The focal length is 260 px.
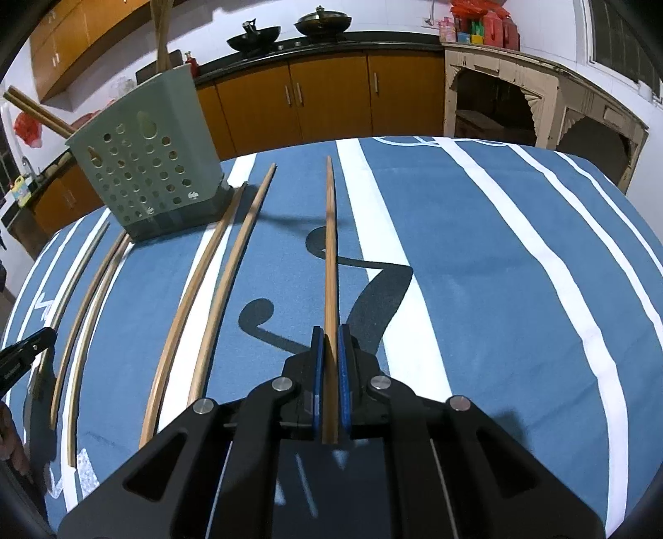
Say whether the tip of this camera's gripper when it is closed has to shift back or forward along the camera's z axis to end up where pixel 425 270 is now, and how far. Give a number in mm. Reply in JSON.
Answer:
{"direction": "forward", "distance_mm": 26}

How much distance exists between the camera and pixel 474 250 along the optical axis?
0.532ft

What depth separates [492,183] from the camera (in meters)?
0.22

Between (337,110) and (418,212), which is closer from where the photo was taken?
(418,212)

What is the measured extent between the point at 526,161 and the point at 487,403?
33.0cm

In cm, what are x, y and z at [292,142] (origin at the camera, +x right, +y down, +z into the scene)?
(-21.1, -69.0, 126.3)

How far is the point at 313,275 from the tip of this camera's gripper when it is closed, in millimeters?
48

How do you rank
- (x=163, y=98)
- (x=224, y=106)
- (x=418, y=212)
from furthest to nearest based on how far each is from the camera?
(x=224, y=106)
(x=418, y=212)
(x=163, y=98)

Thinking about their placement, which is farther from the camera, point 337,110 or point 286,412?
point 337,110

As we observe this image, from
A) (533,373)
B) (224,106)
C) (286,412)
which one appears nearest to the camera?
(286,412)

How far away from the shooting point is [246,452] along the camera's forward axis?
46mm

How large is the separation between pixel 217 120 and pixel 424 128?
1138 millimetres

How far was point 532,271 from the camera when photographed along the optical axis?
14.3 centimetres

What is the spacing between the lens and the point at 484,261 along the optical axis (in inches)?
6.07

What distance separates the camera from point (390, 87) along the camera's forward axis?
1.03 metres

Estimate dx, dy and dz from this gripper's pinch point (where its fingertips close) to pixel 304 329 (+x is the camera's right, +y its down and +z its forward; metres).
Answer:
(-0.016, -0.003, 0.009)

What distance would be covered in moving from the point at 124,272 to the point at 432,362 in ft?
0.88

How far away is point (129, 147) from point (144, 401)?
192 mm

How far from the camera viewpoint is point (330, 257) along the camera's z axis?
16.8 centimetres

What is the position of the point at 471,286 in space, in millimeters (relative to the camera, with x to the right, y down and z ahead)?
(88, 11, 143)

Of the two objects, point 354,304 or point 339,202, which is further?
point 339,202

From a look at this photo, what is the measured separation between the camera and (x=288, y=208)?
0.21 meters

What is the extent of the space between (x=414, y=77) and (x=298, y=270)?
1346 mm

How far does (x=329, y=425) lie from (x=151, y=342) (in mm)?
132

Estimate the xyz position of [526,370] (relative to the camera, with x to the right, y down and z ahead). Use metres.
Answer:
(0.107, 0.056, 0.101)

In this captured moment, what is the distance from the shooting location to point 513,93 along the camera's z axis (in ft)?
2.95

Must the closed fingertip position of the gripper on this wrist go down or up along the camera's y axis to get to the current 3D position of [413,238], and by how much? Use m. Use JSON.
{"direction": "up", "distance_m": 0.059}
